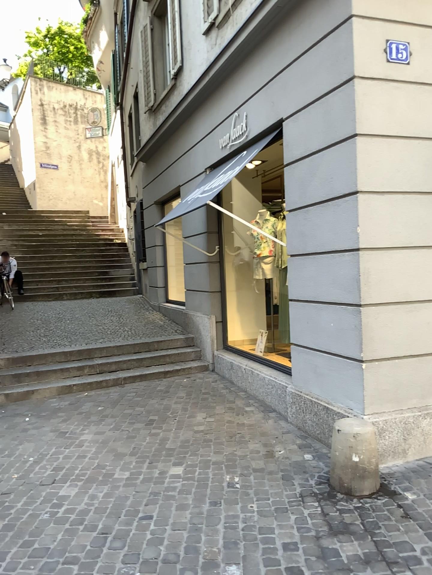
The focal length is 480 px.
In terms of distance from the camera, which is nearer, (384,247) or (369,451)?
(369,451)

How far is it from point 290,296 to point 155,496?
2.04 meters

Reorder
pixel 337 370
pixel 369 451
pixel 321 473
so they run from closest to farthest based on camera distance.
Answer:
1. pixel 369 451
2. pixel 321 473
3. pixel 337 370

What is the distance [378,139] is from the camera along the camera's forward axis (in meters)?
3.47

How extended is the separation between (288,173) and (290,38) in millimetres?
1139

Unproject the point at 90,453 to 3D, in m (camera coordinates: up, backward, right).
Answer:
(-1.36, -3.89, -1.03)

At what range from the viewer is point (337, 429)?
3.22 meters

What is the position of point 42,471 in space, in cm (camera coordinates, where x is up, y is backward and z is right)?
(-140, -361, -131)

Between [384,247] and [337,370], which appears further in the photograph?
[337,370]

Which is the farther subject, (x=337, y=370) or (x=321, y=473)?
(x=337, y=370)

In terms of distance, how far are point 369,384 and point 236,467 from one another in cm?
115

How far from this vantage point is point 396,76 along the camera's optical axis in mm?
3502

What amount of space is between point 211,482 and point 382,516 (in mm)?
1127

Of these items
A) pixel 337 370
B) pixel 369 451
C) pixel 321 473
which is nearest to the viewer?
pixel 369 451

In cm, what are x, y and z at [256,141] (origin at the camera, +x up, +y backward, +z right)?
(148, -493, 41)

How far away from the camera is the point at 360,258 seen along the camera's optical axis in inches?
135

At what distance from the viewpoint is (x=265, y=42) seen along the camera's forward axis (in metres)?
4.52

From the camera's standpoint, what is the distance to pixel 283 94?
14.0 feet

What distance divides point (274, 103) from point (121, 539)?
12.2 ft

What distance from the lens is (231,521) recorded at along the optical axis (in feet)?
9.35

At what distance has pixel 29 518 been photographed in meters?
2.98

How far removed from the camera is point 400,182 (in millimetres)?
3537

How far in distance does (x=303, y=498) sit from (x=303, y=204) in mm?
2287
